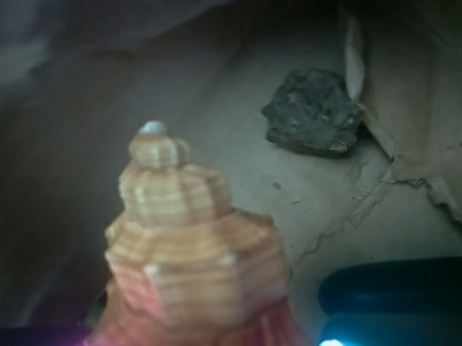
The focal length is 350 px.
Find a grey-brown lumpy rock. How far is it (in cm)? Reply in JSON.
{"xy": [313, 111], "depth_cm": 12.3}
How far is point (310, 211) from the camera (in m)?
0.15
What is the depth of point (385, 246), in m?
0.14
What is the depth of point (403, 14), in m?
0.13
